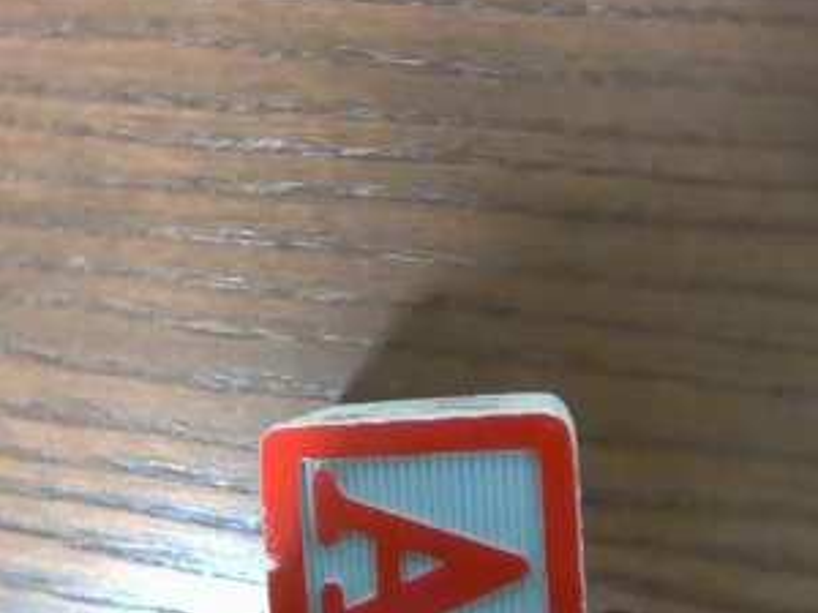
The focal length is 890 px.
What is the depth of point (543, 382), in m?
0.112
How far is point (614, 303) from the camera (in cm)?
11.1
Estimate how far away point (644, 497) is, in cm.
11.1
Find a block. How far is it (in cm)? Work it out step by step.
Position in the image: (418, 486)
Edges: (270, 575), (580, 558)
Apparent span = sqrt((580 - 270)^2 + (575 - 558)^2) = 310 px
Actual span ≈ 3.1 cm
Distance from the camera = focal length * actual span / apparent span = 890 * 3.1 / 310 = 8.9 cm
